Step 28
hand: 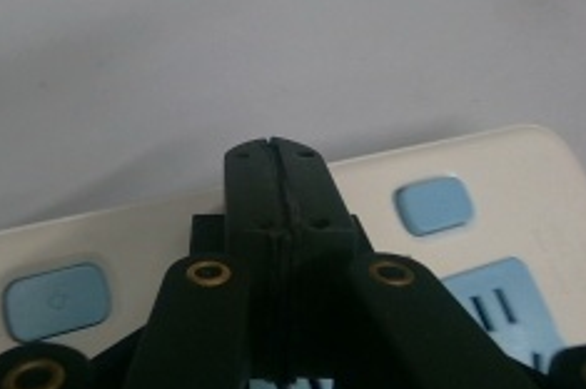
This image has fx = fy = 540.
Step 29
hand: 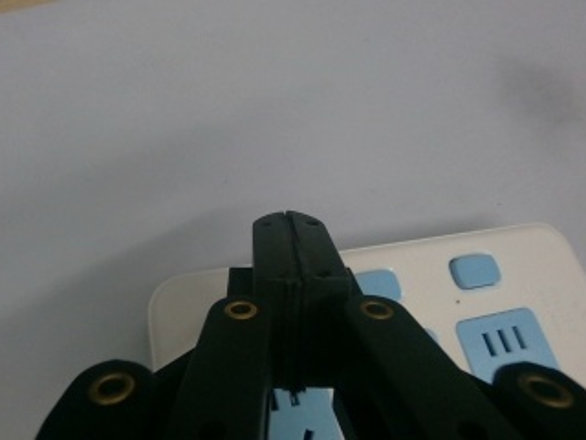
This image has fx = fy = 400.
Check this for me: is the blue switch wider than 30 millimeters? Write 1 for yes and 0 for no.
0
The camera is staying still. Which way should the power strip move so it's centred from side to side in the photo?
left
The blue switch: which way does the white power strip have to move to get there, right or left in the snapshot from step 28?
left
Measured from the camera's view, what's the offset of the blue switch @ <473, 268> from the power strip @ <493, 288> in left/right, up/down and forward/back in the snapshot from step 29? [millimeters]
left: 7; up: 7; forward: 1
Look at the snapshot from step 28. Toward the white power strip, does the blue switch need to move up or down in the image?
up
